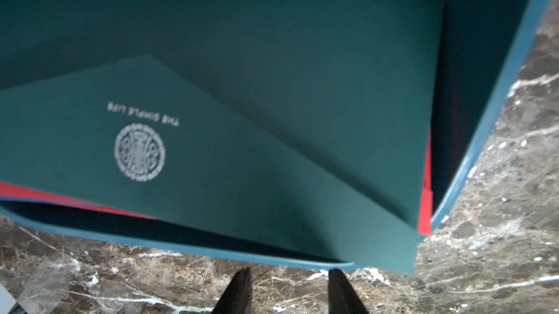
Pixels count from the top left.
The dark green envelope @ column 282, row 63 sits 8cm from the gripper's fingertips.
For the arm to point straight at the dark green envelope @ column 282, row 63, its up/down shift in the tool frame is 8cm up.
